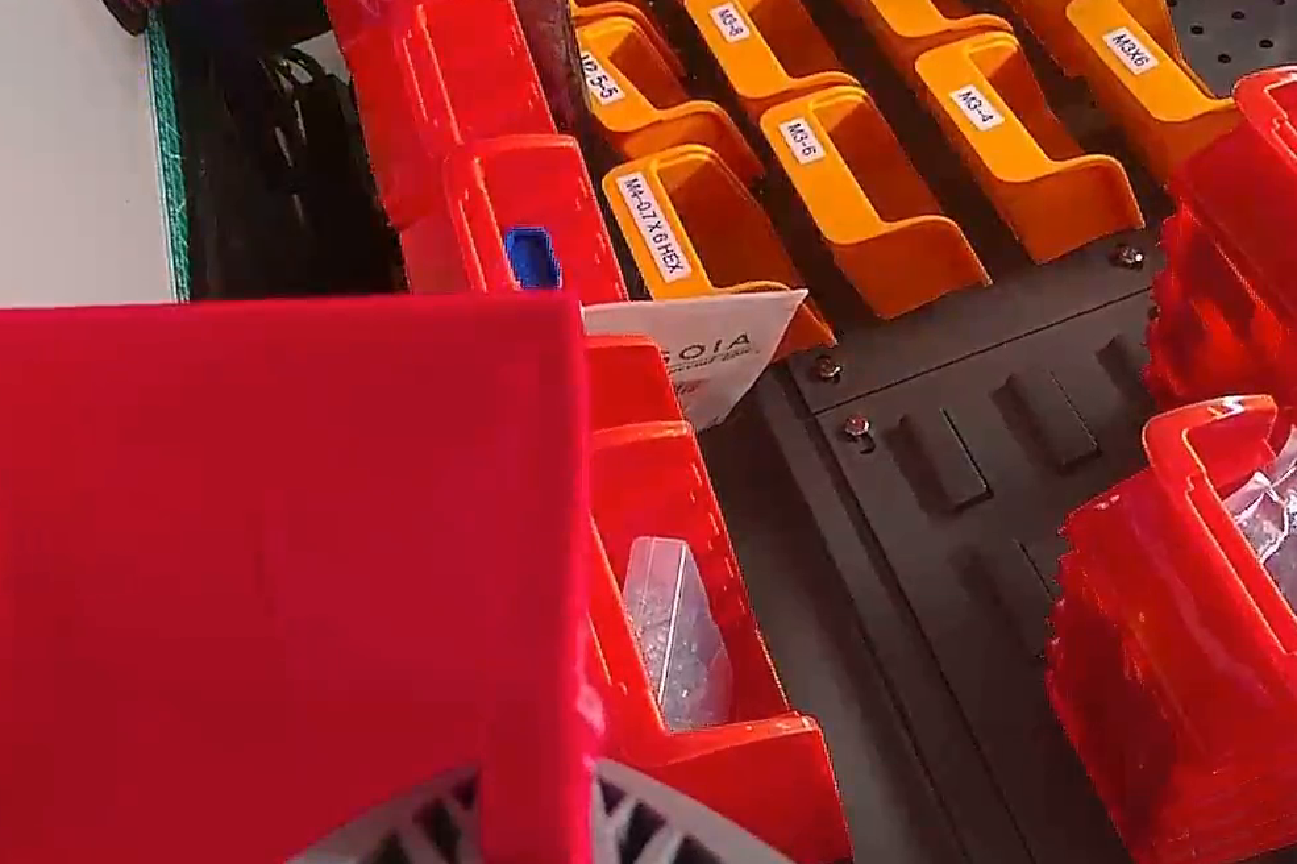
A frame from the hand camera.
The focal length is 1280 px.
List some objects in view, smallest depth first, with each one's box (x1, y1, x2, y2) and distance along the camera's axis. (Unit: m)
- clear plastic bag: [623, 535, 732, 734]; 0.392 m
- orange plastic bin: [761, 83, 989, 319]; 0.523 m
- orange plastic bin: [914, 30, 1143, 263]; 0.536 m
- orange plastic bin: [577, 11, 764, 180]; 0.598 m

